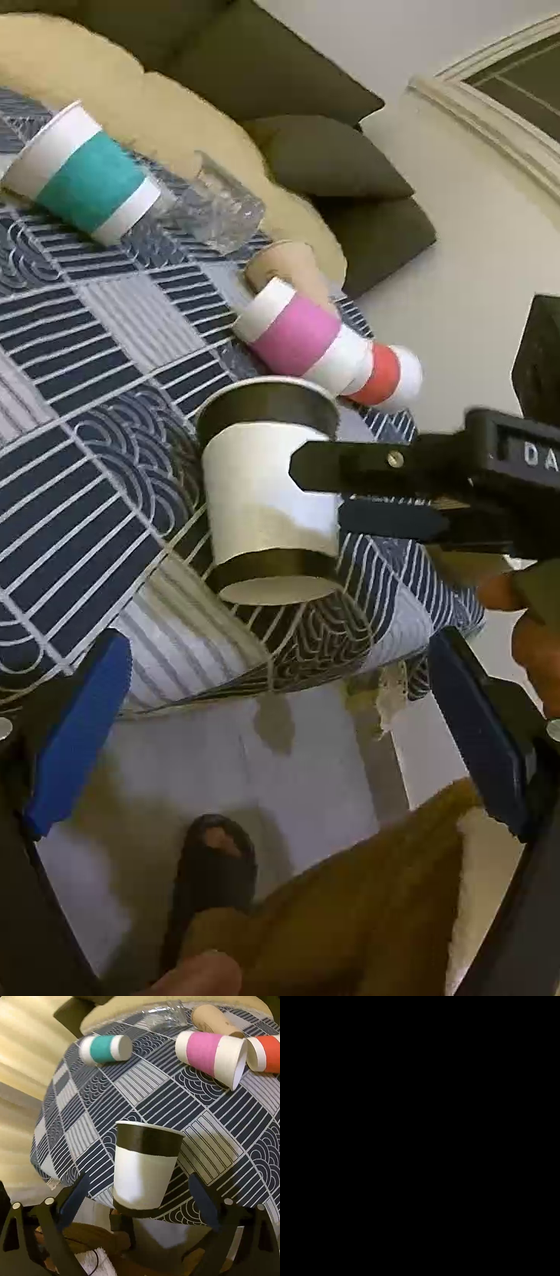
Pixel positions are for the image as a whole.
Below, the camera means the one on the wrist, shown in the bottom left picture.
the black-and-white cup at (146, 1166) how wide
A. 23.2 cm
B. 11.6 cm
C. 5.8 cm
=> C
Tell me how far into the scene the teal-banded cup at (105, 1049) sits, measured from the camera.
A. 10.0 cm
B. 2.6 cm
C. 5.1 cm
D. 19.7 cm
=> D
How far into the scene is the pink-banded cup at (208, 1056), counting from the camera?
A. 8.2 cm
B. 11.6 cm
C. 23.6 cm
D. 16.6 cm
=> B
